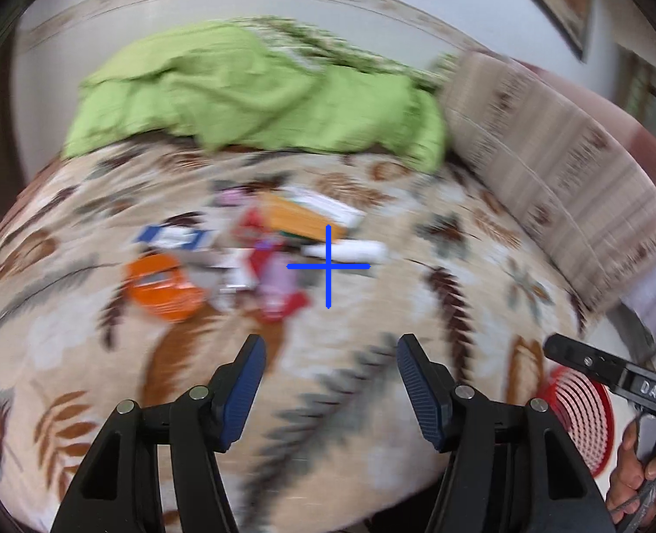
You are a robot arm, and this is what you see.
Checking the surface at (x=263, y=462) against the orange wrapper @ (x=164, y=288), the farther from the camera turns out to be the orange wrapper @ (x=164, y=288).
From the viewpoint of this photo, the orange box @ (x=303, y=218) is 30.7 cm away.
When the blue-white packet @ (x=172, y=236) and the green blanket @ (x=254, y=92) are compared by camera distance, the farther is the green blanket.
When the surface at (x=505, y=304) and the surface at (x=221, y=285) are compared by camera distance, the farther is the surface at (x=505, y=304).
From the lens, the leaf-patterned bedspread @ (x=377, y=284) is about 33.3 cm away.
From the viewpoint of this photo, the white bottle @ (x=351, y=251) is 34.3 cm away.
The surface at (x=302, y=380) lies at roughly 22.2 cm from the camera.
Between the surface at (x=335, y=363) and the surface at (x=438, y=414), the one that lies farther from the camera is the surface at (x=335, y=363).
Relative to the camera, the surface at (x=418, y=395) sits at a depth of 8.2 cm.
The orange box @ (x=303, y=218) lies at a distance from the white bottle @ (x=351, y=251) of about 7.7 cm.
